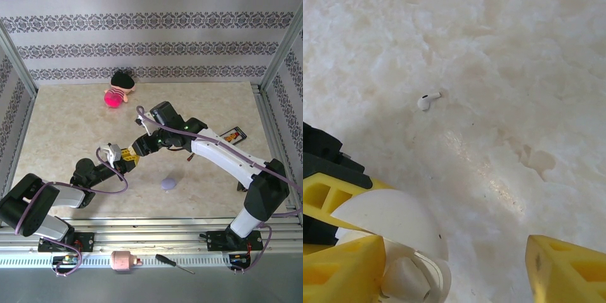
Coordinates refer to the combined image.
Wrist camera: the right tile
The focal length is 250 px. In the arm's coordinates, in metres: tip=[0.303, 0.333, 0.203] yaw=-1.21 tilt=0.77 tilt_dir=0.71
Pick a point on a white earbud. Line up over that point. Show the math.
White earbud: at (428, 101)
Spot straight below the gripper: (456, 247)
Error right in the image ≈ -0.094 m
Error up in the image ≈ 0.162 m
Image right, in the arm's axes = (cos(yaw), sin(yaw)) = (cos(-1.21), sin(-1.21)) = (0.353, -0.936)
Image up, in the arm's axes = (-sin(yaw), cos(yaw)) = (0.936, 0.353)
Move = error right × image right + error up × image up = -0.094 × (0.353, -0.936) + 0.162 × (0.936, 0.353) = (0.118, 0.145) m
Target = tip + move = (0.303, 0.333) + (0.118, 0.145) = (0.421, 0.478) m
Distance to move = √(0.118² + 0.145²) = 0.187 m
Lined up already (within 0.02 m)? 0.187 ≥ 0.02, so no
